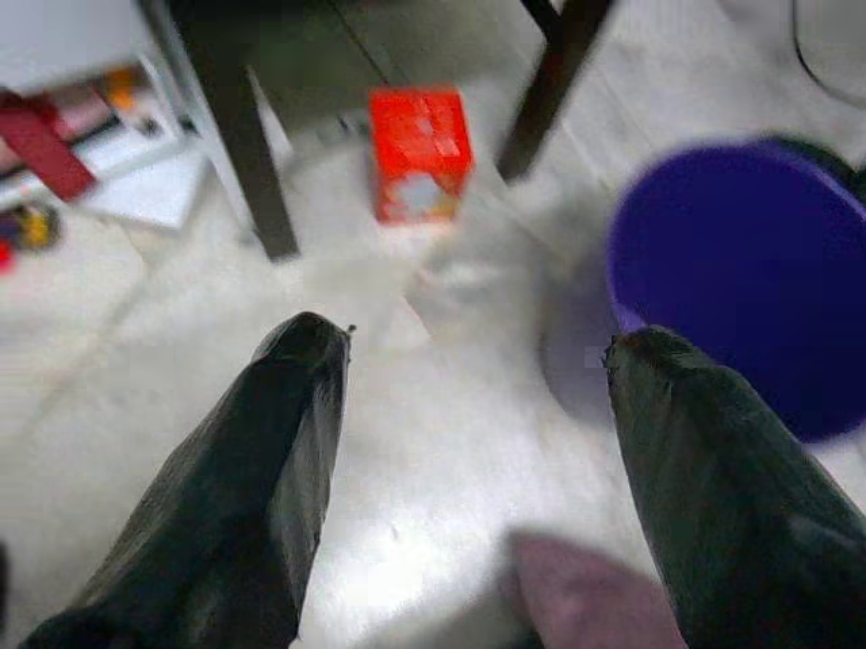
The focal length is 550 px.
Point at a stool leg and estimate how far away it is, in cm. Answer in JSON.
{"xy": [566, 43], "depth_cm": 56.0}
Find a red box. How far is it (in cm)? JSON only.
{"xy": [422, 148], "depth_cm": 64.0}
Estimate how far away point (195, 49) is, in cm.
36.8
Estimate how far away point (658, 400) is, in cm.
8.0
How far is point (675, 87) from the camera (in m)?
0.863
